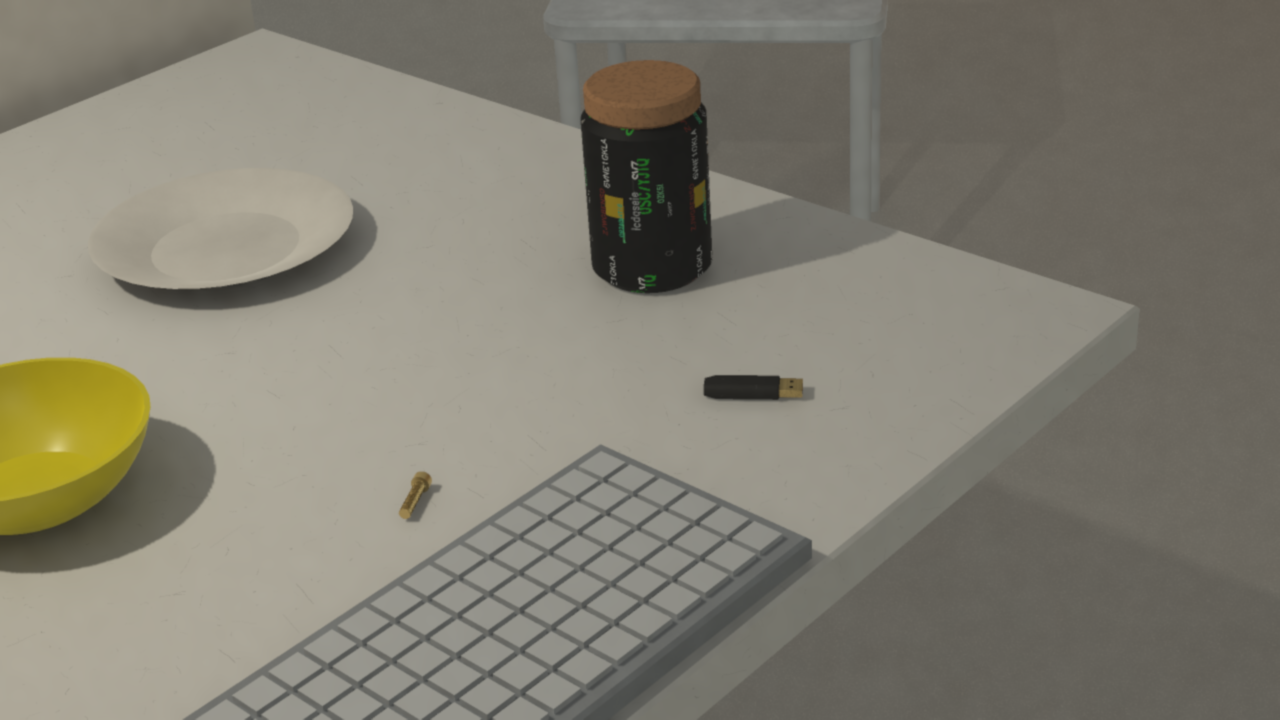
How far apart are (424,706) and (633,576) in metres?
0.12

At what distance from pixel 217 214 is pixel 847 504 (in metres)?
0.49

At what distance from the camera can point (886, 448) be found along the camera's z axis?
3.134 feet

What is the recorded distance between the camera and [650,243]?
1.08 m

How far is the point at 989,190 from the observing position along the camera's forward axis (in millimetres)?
3009

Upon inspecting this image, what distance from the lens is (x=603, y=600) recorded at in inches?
32.95

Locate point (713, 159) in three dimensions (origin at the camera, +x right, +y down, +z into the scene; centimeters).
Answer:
(12.0, -32.8, 316.1)

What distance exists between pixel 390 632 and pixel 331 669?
0.099 feet

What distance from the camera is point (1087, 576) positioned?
2173 mm

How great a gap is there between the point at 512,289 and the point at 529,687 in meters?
0.37

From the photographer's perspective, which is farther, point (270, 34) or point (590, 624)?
point (270, 34)

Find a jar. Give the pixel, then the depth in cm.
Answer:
(647, 175), 105.8 cm

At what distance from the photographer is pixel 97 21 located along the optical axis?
1.41 meters

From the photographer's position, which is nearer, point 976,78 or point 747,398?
point 747,398

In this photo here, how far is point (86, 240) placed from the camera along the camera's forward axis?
1.20 m

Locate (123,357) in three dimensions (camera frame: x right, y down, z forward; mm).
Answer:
(-287, -1, 1074)

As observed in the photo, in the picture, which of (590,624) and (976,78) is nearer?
(590,624)

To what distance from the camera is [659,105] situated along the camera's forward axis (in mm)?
1042
